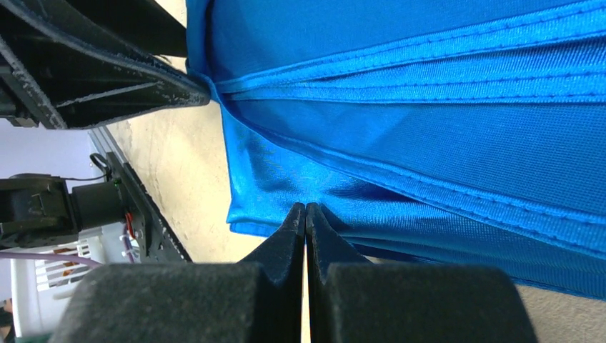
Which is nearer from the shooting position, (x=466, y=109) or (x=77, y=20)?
(x=466, y=109)

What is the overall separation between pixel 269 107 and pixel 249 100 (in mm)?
19

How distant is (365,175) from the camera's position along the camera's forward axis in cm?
12.7

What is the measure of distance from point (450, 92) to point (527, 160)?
31 mm

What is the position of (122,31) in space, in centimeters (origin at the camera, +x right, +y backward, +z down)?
(-11.1, -18.2, -8.6)

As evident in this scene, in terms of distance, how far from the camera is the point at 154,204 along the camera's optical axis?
39.0 centimetres

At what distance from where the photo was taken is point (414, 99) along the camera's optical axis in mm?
111

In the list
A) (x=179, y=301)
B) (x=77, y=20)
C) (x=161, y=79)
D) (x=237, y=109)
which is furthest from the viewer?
(x=237, y=109)

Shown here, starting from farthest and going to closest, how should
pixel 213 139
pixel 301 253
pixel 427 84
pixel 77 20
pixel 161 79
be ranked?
pixel 213 139, pixel 161 79, pixel 77 20, pixel 427 84, pixel 301 253

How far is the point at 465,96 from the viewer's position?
0.323ft

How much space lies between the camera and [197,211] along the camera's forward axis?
11.31 inches

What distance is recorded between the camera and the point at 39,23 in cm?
11.6

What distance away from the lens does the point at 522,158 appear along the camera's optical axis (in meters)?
0.091

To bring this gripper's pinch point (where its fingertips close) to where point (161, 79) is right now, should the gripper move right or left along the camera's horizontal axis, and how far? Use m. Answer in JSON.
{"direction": "left", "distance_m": 0.079}

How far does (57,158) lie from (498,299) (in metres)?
0.815

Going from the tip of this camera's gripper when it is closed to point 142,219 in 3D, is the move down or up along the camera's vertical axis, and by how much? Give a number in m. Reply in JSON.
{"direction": "down", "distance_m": 0.041}

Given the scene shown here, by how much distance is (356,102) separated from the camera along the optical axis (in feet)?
0.423

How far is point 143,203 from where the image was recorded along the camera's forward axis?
0.408 metres

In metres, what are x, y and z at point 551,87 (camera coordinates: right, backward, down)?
(0.065, -0.082, -0.024)

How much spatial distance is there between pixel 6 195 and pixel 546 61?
1.610 ft

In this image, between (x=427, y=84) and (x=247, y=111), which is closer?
(x=427, y=84)

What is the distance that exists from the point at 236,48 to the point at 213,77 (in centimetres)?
3.1

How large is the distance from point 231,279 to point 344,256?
0.054 m

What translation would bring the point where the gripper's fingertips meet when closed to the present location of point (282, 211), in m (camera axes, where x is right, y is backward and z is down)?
(-0.013, -0.022, 0.004)

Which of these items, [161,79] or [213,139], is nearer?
[161,79]

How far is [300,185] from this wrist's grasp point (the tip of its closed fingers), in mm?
16

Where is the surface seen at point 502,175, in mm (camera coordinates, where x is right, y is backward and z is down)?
(60, -95, 0)
